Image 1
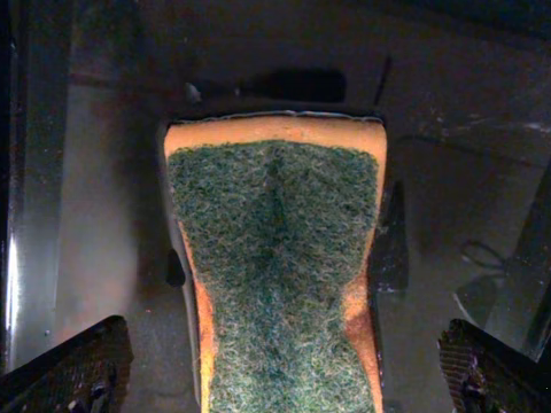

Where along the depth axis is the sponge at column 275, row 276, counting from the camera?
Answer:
Somewhere near 9.0 centimetres.
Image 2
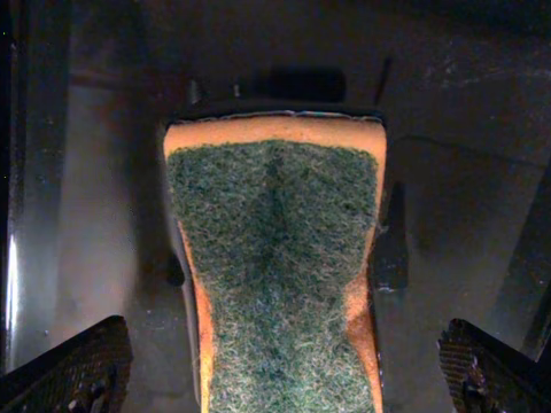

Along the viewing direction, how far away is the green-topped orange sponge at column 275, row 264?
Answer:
I'd estimate 9.3 centimetres.
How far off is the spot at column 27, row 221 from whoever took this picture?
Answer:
Around 11.6 centimetres.
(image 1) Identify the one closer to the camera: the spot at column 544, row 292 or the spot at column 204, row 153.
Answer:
The spot at column 204, row 153.
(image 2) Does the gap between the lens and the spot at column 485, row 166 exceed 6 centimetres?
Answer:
yes
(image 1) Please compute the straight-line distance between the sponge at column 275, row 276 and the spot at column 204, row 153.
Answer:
It's about 3.3 centimetres.
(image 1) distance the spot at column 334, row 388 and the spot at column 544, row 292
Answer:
Approximately 7.5 centimetres.
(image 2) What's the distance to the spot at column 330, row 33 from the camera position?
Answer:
Around 9.9 centimetres.
